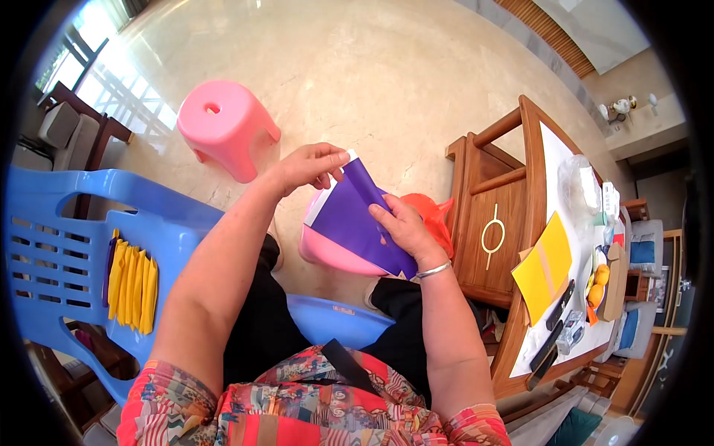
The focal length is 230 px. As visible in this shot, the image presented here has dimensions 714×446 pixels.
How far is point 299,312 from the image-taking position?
49.9 cm

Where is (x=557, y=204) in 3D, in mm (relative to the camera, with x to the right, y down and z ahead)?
(558, -64, 441)

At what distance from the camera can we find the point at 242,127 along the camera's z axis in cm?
63.1

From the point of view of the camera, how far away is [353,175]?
403 mm

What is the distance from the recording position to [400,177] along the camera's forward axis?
92.8cm

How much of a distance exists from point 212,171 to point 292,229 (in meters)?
0.503

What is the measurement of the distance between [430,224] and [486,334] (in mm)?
514

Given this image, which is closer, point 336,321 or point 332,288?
point 336,321

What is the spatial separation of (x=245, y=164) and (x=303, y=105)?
39.1cm

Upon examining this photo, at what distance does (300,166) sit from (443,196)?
0.782 m

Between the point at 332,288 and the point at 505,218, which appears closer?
the point at 505,218

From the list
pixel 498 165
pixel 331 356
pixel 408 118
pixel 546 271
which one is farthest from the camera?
pixel 408 118

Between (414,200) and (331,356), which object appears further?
(414,200)

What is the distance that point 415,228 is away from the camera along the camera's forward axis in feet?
1.239

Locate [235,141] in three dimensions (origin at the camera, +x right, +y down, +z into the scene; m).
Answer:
(-0.408, -0.296, 0.669)

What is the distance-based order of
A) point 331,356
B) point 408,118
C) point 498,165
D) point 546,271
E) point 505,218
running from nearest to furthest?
point 331,356, point 546,271, point 505,218, point 498,165, point 408,118

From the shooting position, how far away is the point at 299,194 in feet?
2.877

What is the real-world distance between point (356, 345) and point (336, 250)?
9.53 inches

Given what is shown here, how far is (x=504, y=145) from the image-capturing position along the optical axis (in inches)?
42.42

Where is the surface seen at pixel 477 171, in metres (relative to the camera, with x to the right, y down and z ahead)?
(0.469, -0.212, 0.762)

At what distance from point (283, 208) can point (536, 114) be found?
0.958 m

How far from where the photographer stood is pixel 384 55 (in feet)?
3.207

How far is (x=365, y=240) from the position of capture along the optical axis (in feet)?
1.868
